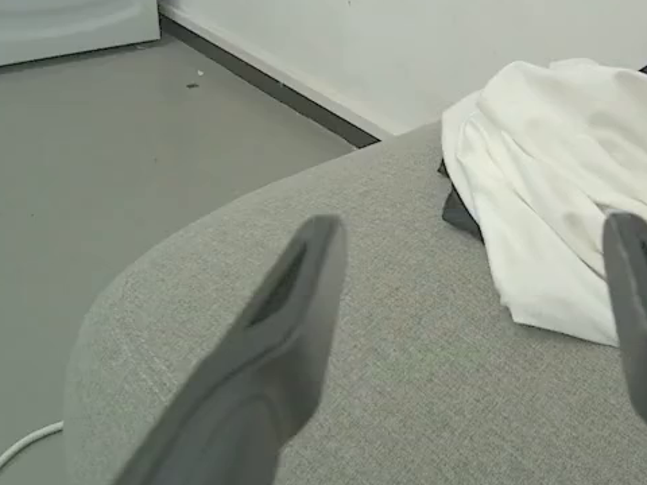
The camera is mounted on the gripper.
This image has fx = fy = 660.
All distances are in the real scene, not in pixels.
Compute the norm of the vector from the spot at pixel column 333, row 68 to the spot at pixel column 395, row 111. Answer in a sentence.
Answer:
distance from the spot at pixel column 333, row 68 to the spot at pixel column 395, row 111 is roughly 17.0 cm
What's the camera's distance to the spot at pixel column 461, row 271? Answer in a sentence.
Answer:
In camera coordinates, the spot at pixel column 461, row 271 has a depth of 34.4 cm.
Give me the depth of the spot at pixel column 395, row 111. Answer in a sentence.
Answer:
The camera is separated from the spot at pixel column 395, row 111 by 111.9 cm.
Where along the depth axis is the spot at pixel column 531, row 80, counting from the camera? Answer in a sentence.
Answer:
The distance between the lens and the spot at pixel column 531, row 80 is 35.3 cm.
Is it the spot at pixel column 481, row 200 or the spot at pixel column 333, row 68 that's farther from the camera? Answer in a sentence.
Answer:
Between the spot at pixel column 333, row 68 and the spot at pixel column 481, row 200, the one that lies farther from the camera is the spot at pixel column 333, row 68.
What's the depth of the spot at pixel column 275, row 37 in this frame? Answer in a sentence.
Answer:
The z-distance from the camera to the spot at pixel column 275, row 37 is 132.1 cm.
